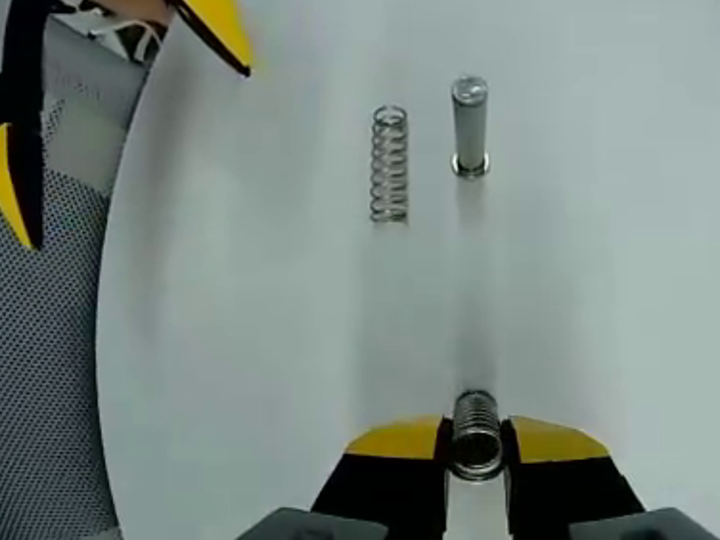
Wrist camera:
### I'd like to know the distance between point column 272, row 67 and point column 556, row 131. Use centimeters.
about 16.6 centimeters

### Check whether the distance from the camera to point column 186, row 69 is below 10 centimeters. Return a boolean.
false

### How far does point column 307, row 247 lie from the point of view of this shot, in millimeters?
about 185 millimeters

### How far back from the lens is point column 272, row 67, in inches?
about 8.6 inches

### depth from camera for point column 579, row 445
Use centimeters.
about 7.9 centimeters

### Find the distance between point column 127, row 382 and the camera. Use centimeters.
about 19.8 centimeters

